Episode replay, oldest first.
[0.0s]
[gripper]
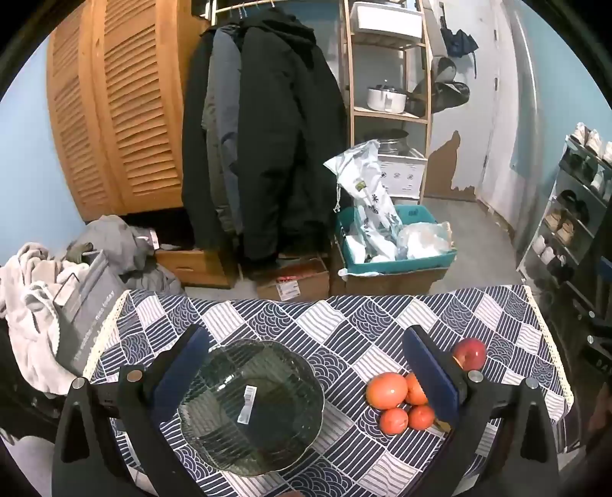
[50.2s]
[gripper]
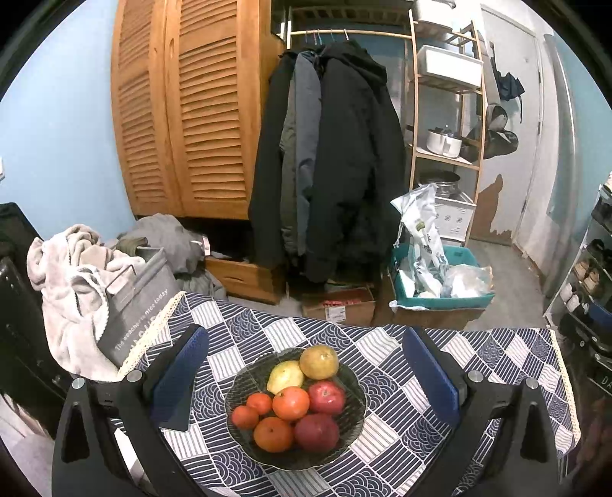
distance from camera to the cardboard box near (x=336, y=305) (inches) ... 34
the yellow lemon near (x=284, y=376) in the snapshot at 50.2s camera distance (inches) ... 15
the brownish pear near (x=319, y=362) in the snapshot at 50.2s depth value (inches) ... 14
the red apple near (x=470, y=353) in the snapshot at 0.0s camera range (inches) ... 13
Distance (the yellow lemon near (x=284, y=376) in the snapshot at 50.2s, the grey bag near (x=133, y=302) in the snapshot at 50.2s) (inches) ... 16
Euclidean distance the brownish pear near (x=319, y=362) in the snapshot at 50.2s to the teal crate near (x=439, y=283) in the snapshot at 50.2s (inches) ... 21
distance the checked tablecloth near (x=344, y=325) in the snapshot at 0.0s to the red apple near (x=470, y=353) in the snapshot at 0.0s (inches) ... 10
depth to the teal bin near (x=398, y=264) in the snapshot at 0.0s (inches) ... 24
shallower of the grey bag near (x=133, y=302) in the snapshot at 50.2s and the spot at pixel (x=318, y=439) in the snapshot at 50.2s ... spot at pixel (x=318, y=439) in the snapshot at 50.2s
